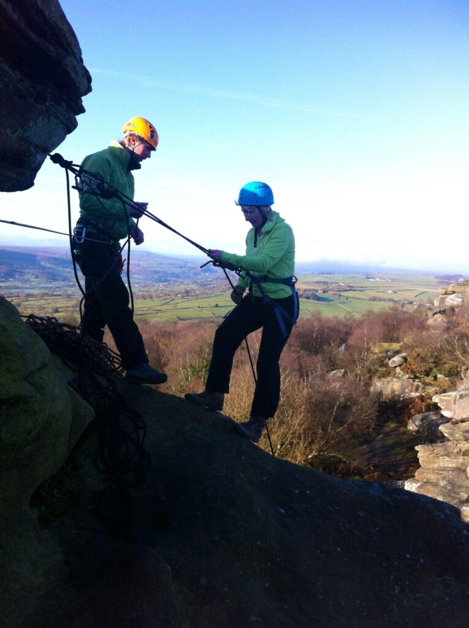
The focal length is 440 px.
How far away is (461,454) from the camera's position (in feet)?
41.6

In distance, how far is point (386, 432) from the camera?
21.3 m

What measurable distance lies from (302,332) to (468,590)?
3130cm

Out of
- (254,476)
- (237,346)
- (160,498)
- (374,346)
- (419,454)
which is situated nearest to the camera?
(160,498)

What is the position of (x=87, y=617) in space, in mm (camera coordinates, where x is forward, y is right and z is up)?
(2564, -861, -1786)

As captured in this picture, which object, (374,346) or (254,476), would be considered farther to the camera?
(374,346)

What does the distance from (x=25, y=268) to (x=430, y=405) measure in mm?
71085

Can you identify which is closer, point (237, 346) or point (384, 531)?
point (384, 531)

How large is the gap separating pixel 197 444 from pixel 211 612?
1898 mm

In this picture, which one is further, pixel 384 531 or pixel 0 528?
pixel 384 531

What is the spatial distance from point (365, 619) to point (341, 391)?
18597mm

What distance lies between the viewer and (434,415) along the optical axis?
789 inches

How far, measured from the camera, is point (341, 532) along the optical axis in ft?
14.2

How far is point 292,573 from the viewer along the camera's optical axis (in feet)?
12.1

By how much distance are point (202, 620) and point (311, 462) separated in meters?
13.7

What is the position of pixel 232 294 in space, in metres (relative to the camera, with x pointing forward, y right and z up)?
(6.04, -0.03, 0.28)

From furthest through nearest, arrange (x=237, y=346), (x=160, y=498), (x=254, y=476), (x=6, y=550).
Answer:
(x=237, y=346), (x=254, y=476), (x=160, y=498), (x=6, y=550)

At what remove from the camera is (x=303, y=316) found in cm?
4369

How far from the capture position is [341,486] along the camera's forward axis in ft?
16.6

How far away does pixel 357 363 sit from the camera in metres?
29.7

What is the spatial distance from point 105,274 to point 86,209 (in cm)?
83

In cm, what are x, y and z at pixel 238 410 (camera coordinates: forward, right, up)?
(1605, 14, -355)

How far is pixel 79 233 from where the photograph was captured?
5246mm
